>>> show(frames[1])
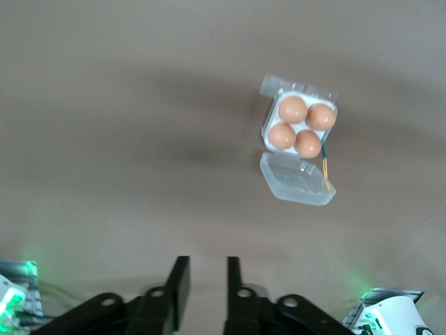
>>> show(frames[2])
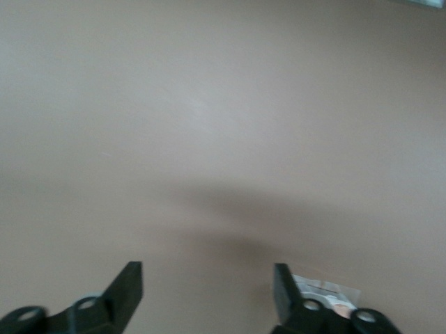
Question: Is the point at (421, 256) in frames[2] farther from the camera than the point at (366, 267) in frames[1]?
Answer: No.

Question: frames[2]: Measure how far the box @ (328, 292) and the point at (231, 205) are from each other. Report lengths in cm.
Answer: 19.3 cm.

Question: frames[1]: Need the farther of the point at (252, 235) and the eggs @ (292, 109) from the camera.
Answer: The point at (252, 235).

